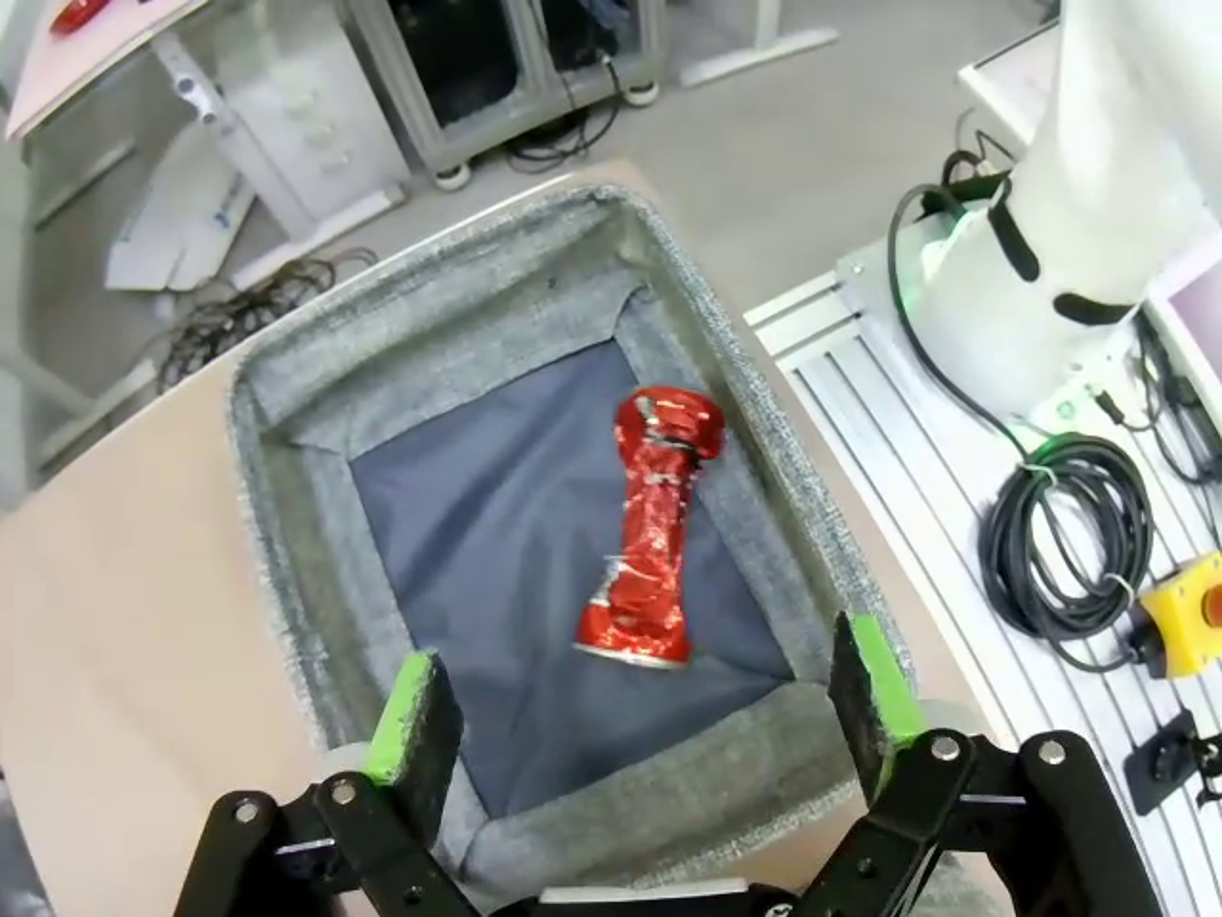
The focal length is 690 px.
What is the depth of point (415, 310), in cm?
33.0
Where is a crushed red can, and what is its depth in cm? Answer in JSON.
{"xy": [669, 428], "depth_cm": 31.4}
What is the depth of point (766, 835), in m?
0.220
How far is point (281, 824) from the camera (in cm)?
9.0
